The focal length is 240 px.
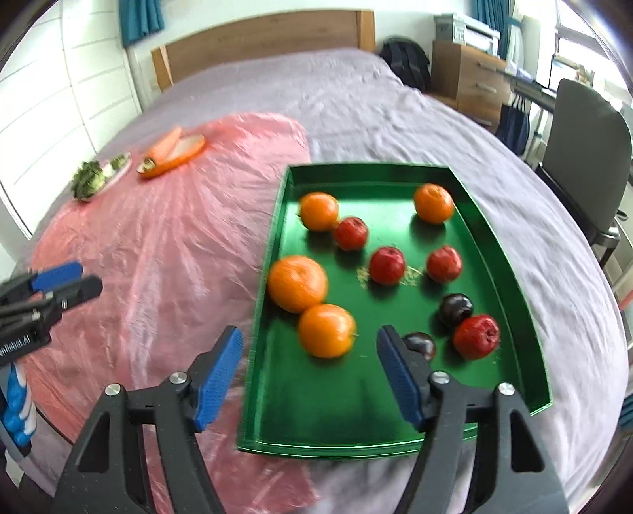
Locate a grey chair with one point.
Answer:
[585,157]

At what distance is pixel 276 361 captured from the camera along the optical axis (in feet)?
0.550

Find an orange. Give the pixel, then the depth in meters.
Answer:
[326,330], 0.152 meters

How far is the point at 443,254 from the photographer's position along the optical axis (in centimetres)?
18.2

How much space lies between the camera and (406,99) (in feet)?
1.863

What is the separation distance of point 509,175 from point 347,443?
0.451m

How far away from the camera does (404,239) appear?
23.3 centimetres

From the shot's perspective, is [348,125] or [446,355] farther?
[348,125]

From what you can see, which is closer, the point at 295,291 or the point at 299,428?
the point at 299,428

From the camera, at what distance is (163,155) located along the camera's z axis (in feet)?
1.353

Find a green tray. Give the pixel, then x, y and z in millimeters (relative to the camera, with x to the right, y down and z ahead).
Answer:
(336,395), at (18, 89, 149)

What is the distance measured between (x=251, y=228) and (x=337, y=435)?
211 mm

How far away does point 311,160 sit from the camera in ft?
1.136

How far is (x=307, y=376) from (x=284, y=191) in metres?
0.191

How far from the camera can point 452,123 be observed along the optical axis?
0.443m

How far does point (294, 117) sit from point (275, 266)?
0.469 meters

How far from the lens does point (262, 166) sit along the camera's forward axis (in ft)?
1.112

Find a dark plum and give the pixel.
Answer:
(419, 344)

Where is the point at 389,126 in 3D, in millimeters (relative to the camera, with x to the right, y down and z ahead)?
(166, -288, 428)

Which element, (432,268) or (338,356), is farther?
(432,268)

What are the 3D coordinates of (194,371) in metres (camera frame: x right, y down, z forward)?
(-0.043, 0.040, 0.076)
